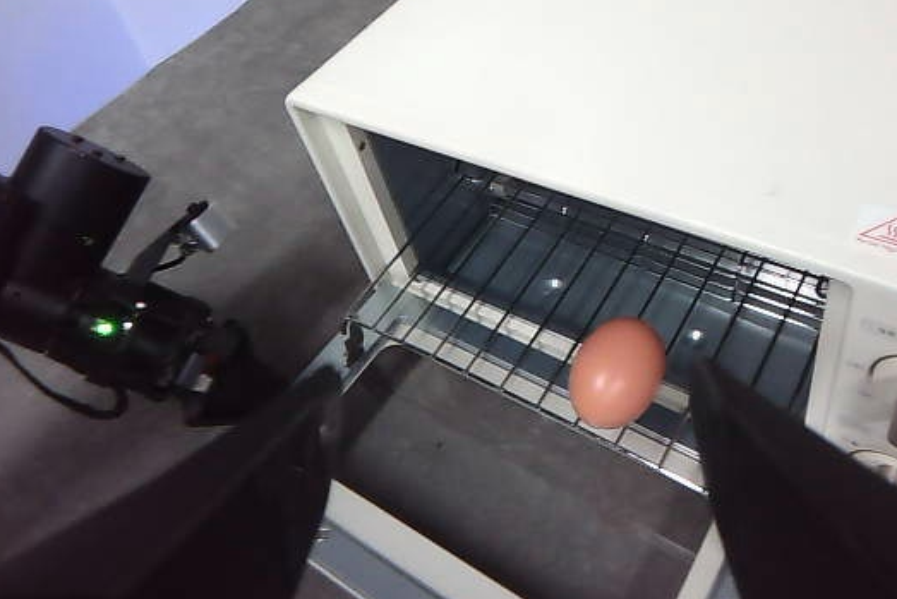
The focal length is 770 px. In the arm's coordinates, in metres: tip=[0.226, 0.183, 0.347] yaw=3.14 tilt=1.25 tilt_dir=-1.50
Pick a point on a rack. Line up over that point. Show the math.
Rack: pixel (518, 292)
Going straight down, the gripper lands: below the image
Gap right in the image ≈ -0.058 m
Gap up in the image ≈ 0.287 m
Image right, in the arm's axes = (cos(yaw), sin(yaw)) = (cos(3.14), sin(3.14)) = (-1.000, 0.002)
Image up, in the arm's axes = (-sin(yaw), cos(yaw)) = (-0.002, -1.000)
Move = gap right · image right + gap up · image up = -0.058 · (-1.000, 0.002) + 0.287 · (-0.002, -1.000) = (0.057, -0.287) m
Goal = tip + move = (0.226, 0.183) + (0.057, -0.287) = (0.283, -0.104) m
Length of the move = √(0.057² + (-0.287)²) = 0.293 m
Lined up before the move (within 0.02 m)? 0.293 ≥ 0.02, so no
